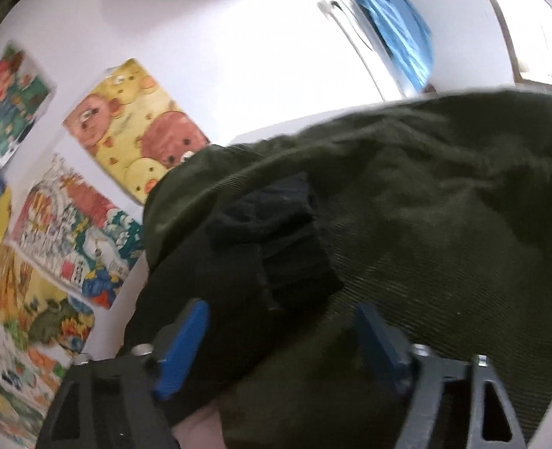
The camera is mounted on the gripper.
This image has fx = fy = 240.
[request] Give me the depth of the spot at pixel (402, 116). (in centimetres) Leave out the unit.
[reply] 17.6
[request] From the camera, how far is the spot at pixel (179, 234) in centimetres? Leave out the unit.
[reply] 30.5
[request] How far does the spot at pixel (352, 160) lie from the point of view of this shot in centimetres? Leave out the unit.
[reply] 17.8
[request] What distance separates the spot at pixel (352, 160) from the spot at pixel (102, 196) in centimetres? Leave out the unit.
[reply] 57.3
